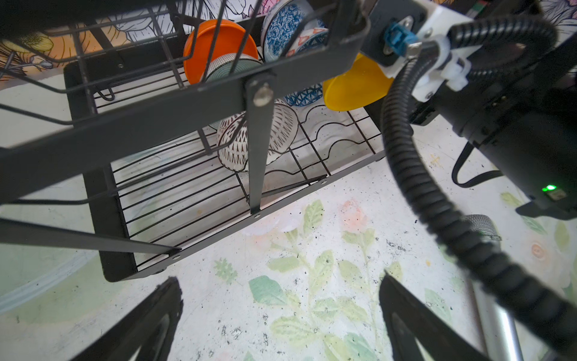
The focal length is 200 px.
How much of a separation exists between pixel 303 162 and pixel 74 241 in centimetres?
27.3

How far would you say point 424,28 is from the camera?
0.388ft

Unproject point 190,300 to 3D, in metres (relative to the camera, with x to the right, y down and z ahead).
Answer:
(-0.114, 0.149, 0.254)

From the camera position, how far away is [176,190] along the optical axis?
29.6cm

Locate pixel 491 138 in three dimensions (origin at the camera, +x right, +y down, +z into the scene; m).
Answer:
(0.150, -0.024, 0.144)

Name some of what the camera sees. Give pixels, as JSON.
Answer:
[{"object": "black wire dish rack", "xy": [109, 219]}]

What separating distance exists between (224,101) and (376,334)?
0.328 metres

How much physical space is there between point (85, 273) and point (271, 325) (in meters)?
0.239

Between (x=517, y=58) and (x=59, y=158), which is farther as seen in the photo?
(x=517, y=58)

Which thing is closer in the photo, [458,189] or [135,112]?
[135,112]

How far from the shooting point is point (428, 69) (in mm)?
105

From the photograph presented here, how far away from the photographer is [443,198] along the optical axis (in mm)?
50

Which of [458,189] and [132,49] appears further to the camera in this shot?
[458,189]

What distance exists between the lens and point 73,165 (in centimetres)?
6.6

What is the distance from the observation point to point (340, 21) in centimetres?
7.2

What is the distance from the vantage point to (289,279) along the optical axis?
0.276 meters

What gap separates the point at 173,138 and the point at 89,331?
0.982 feet

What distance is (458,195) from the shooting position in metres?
0.352
